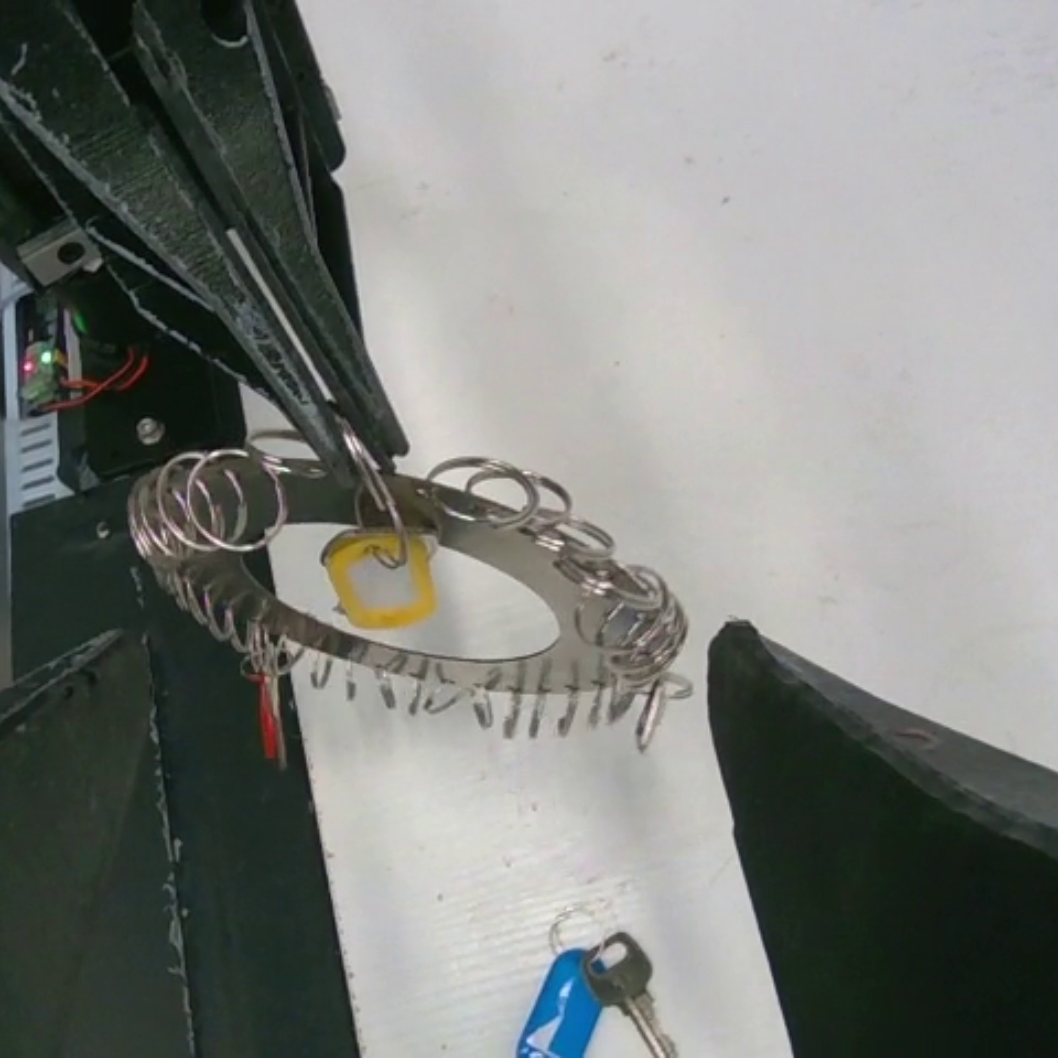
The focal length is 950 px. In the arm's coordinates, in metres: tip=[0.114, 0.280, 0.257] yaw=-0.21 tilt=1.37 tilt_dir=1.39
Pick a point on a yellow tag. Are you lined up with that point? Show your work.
Yellow tag: pixel (364, 545)
Going straight down, the gripper lands at: (529, 879)
Gap right in the picture: about -0.020 m
Gap up in the picture: about 0.041 m
Picture right, in the arm's axes = (cos(yaw), sin(yaw)) = (cos(-0.21), sin(-0.21)) = (0.978, -0.208)
Picture up, in the arm's axes = (-sin(yaw), cos(yaw)) = (0.208, 0.978)
Move = gap right * picture right + gap up * picture up = -0.020 * (0.978, -0.208) + 0.041 * (0.208, 0.978) = (-0.011, 0.044) m
New position = tip + move = (0.114, 0.280) + (-0.011, 0.044) = (0.103, 0.324) m
Length of the move = sqrt((-0.011)^2 + 0.044^2) = 0.045 m
Lined up (within 0.02 m)? 0.045 >= 0.02, so no
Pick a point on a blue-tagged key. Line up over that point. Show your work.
Blue-tagged key: pixel (565, 1015)
Going straight down, the gripper lands at: (529, 879)
Gap right in the picture: about 0.011 m
Gap up in the picture: about -0.047 m
Picture right, in the arm's axes = (cos(yaw), sin(yaw)) = (cos(-0.21), sin(-0.21)) = (0.978, -0.208)
Picture up, in the arm's axes = (-sin(yaw), cos(yaw)) = (0.208, 0.978)
Move = gap right * picture right + gap up * picture up = 0.011 * (0.978, -0.208) + (-0.047) * (0.208, 0.978) = (0.001, -0.048) m
New position = tip + move = (0.114, 0.280) + (0.001, -0.048) = (0.115, 0.232) m
Length of the move = sqrt(0.001^2 + (-0.048)^2) = 0.048 m
Already lined up (within 0.02 m)? 0.048 >= 0.02, so no
